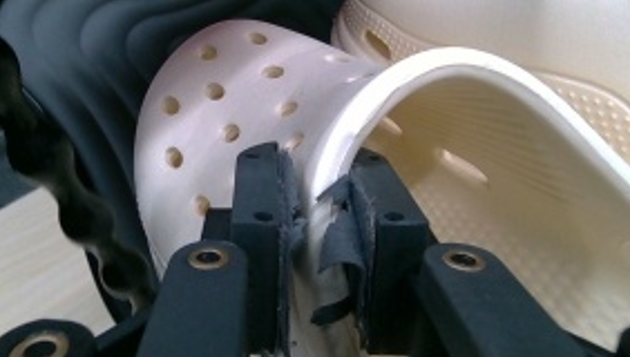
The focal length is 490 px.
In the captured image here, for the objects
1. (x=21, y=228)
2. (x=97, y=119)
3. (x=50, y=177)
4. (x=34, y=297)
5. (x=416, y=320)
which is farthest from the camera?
(x=21, y=228)

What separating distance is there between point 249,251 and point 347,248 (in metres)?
0.016

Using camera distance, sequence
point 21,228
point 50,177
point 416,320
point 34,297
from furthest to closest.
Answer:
point 21,228 → point 34,297 → point 50,177 → point 416,320

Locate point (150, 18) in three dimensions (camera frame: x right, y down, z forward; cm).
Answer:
(-10.2, -9.9, 28.8)

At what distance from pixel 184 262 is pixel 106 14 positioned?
0.875ft

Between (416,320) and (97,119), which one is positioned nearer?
(416,320)

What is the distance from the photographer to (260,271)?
3.04 inches

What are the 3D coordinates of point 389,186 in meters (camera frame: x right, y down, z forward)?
(0.013, 0.001, 0.087)

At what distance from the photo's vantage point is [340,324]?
0.082m

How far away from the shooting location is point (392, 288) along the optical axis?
78mm

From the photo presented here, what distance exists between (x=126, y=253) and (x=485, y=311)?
0.400ft

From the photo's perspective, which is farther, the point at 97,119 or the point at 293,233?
the point at 97,119

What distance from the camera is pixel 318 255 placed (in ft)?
0.274

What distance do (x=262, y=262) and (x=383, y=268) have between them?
19 millimetres

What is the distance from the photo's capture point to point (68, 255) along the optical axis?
0.404 metres

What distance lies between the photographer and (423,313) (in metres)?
0.073

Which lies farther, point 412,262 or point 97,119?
point 97,119

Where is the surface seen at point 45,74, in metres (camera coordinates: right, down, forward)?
(-0.158, -0.061, 0.267)

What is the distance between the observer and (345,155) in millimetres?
91

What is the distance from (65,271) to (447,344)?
0.403m

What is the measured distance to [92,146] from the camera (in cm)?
26.6

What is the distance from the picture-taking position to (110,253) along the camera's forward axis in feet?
0.472

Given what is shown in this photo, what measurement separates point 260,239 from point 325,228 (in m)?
0.014
